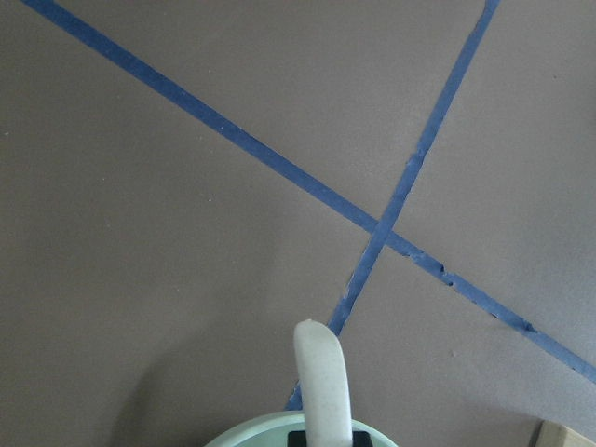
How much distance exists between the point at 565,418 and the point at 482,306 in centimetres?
10.2

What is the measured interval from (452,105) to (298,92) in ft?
0.363

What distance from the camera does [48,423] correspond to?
20.2cm

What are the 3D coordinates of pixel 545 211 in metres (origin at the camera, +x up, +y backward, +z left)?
(0.010, -0.312, -0.178)

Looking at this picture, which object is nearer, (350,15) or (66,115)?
(66,115)

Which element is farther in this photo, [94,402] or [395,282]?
[395,282]

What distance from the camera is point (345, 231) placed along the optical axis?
26.1 centimetres

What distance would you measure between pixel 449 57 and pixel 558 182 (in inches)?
4.87

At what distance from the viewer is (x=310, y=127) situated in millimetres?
261

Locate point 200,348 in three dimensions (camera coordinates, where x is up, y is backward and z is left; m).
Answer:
(-0.064, -0.227, 0.051)

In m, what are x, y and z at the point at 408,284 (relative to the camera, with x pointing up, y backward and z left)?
(-0.036, -0.270, -0.068)

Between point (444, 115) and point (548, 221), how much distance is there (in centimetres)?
11.0

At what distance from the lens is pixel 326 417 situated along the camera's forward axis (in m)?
0.145

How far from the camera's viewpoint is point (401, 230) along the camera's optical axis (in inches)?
10.73

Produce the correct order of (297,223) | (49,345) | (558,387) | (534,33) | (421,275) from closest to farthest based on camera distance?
(49,345) → (297,223) → (421,275) → (558,387) → (534,33)

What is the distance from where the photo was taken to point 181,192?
0.763 feet

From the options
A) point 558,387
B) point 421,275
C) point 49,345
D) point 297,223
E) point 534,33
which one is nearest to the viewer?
point 49,345

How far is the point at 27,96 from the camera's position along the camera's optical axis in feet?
0.703

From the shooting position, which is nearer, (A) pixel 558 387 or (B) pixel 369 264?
(B) pixel 369 264

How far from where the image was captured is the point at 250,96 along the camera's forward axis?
0.251 meters

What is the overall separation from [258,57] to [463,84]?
14.6 cm

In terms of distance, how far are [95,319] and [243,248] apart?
0.082 m

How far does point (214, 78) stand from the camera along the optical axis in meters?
0.245
